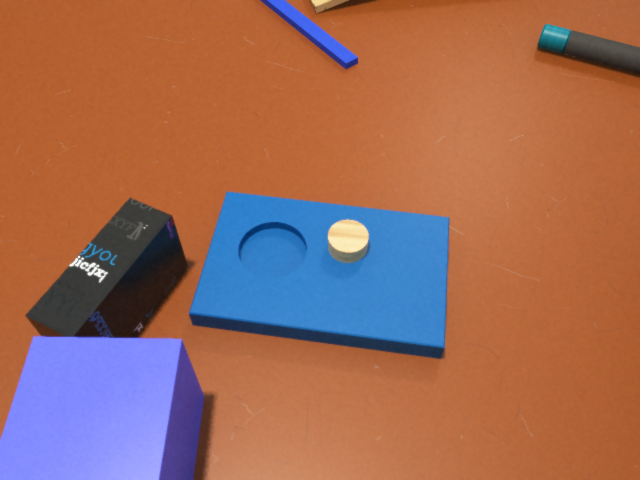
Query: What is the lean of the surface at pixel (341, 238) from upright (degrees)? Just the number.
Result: 90
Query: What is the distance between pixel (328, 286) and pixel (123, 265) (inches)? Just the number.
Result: 3
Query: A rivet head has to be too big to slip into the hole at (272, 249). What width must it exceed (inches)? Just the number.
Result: 1
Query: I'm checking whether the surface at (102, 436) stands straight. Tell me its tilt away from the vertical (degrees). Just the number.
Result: 90
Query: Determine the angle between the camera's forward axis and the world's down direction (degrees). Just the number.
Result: 36
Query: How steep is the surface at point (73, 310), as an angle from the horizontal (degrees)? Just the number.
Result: 0
